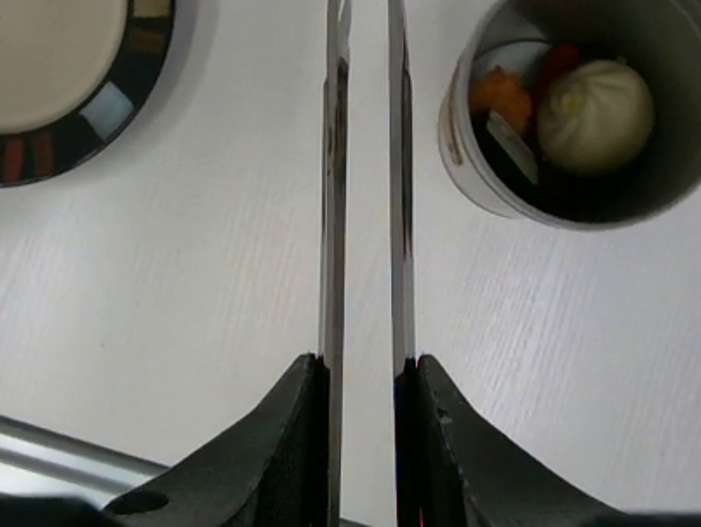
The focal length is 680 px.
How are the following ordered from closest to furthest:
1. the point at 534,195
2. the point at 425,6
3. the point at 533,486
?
the point at 533,486 < the point at 534,195 < the point at 425,6

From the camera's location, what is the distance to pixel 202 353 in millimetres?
434

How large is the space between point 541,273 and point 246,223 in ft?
0.60

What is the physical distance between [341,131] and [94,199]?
6.23 inches

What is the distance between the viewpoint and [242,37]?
0.41 meters

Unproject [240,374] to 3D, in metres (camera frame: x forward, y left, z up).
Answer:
(0.433, 0.069, -0.070)

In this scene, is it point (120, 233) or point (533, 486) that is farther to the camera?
point (120, 233)

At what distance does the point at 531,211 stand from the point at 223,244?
0.22 meters

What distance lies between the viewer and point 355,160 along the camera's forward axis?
0.41 m

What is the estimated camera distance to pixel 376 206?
416 mm

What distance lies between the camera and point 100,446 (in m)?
0.45

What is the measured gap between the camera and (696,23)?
259 mm

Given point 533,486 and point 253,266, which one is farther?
point 253,266

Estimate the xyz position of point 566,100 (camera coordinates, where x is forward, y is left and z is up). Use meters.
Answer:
(0.331, -0.106, 0.080)

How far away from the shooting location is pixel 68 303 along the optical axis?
1.429ft

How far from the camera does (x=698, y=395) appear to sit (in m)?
0.41

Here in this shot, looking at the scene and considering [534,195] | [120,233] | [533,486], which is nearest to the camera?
[533,486]

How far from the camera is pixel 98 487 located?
0.45 meters

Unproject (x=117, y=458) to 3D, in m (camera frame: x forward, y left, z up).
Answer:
(0.445, 0.150, -0.126)

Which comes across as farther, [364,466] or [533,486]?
[364,466]

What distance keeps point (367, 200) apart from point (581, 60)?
14.5cm

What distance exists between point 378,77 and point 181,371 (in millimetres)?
219

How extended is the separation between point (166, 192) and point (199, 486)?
0.37 meters
